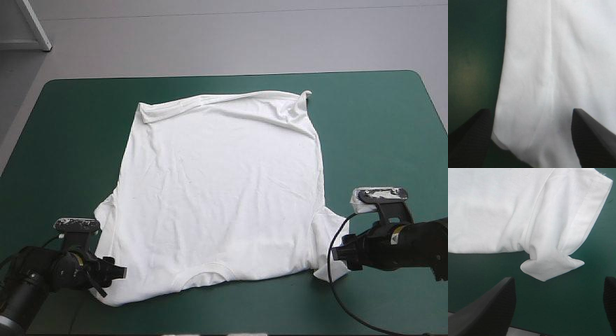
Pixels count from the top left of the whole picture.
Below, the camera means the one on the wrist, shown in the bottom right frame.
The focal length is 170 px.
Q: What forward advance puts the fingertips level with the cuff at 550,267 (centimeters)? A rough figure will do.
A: 9 cm
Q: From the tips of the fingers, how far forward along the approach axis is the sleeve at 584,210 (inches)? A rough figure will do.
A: 5 in
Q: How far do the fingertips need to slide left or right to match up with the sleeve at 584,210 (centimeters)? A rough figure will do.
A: right by 4 cm
